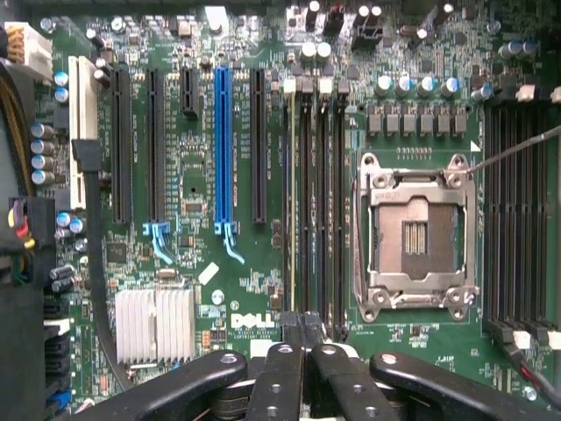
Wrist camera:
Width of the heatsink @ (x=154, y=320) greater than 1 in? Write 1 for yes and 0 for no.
1

